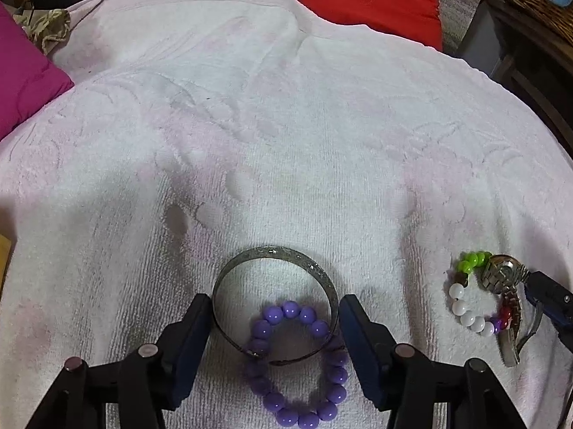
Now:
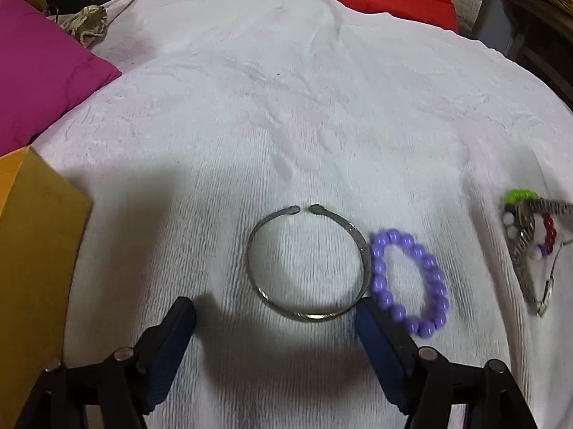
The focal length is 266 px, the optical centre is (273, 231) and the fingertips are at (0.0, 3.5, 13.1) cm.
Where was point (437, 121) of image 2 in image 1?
[384, 161]
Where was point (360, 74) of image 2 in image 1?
[303, 101]
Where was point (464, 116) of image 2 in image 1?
[422, 152]
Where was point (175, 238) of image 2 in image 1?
[70, 293]
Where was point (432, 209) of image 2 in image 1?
[353, 276]
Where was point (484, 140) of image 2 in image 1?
[440, 184]
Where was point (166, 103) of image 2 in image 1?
[91, 130]
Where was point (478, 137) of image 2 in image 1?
[432, 182]
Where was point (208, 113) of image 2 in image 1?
[122, 148]
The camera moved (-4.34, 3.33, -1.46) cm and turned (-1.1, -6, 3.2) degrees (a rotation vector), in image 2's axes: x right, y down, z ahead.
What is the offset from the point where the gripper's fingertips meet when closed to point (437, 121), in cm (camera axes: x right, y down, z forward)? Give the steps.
Same point in image 1: (384, 161)
Lens distortion: too large to triangulate
Estimated depth: about 17.3 cm
Right of the camera: about 13.5 cm
Down from the camera: about -9.0 cm
From the fingertips = (right, down, depth) - fingertips = (13.5, -9.0, 17.3) - (0.0, 3.5, 13.1) = (13.5, -12.5, 4.2) cm
If I closed now, would that point be between the fingertips? no
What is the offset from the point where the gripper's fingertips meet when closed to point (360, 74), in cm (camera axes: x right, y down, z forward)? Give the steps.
Same point in image 1: (303, 101)
Lens distortion: too large to triangulate
Estimated depth: about 21.1 cm
Right of the camera: about 8.3 cm
Down from the camera: about -14.9 cm
From the fingertips = (right, down, depth) - fingertips = (8.3, -14.9, 21.1) - (0.0, 3.5, 13.1) = (8.3, -18.4, 8.0) cm
If I closed now, would that point be between the fingertips? no
